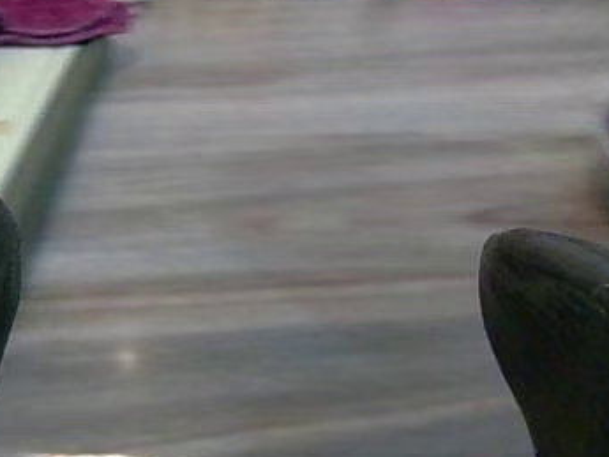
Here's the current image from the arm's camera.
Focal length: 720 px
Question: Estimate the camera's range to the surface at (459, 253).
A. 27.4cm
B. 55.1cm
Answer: A

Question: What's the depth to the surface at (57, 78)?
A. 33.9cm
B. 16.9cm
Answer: A

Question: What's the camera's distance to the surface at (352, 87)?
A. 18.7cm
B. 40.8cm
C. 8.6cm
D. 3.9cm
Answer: B

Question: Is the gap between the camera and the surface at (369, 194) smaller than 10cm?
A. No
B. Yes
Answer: A

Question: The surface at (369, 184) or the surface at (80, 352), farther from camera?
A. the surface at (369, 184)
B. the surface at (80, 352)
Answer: A

